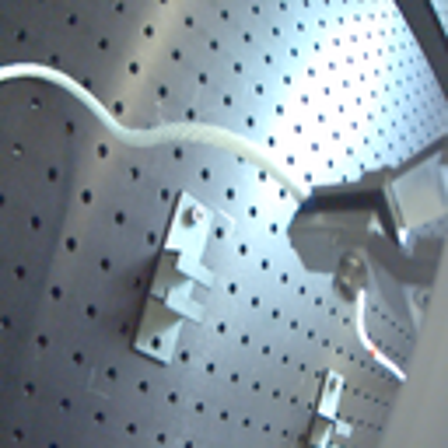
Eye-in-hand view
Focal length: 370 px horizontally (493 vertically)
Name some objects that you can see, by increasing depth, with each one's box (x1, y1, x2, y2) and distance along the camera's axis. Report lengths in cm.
1. white metal bracket: [133, 192, 214, 364]; 21.8 cm
2. white metal bracket: [308, 371, 354, 448]; 34.7 cm

